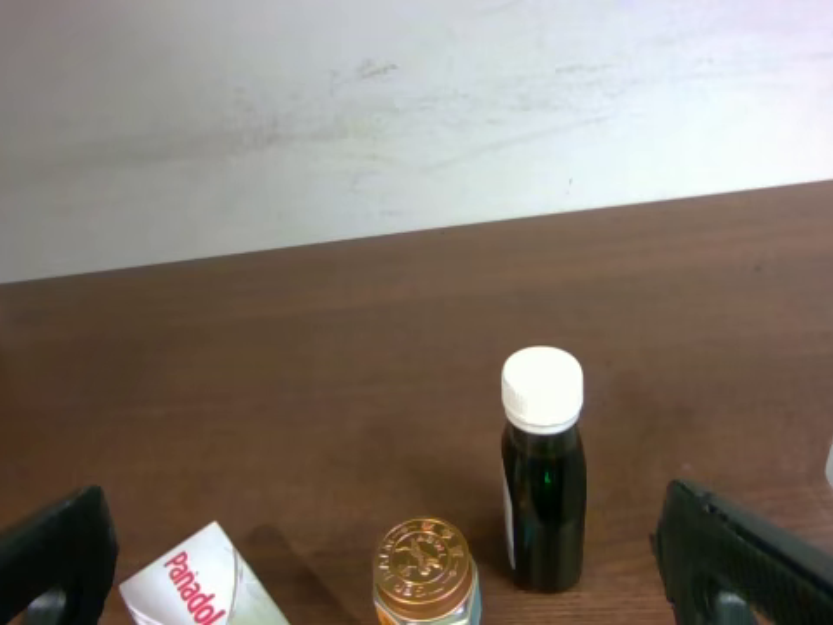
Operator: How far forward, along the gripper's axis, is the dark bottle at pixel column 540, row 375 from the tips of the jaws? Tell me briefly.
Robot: The dark bottle at pixel column 540, row 375: 10.8cm.
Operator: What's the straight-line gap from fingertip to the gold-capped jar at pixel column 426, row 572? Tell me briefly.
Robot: 13.4cm.
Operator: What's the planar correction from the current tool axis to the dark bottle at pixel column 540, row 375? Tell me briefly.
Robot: The gripper should go 5.7cm to the right and 4.1cm down.
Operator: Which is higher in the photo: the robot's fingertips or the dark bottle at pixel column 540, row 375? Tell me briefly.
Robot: In the photo, the dark bottle at pixel column 540, row 375 appears higher than the robot's fingertips.
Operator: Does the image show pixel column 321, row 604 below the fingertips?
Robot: Yes.
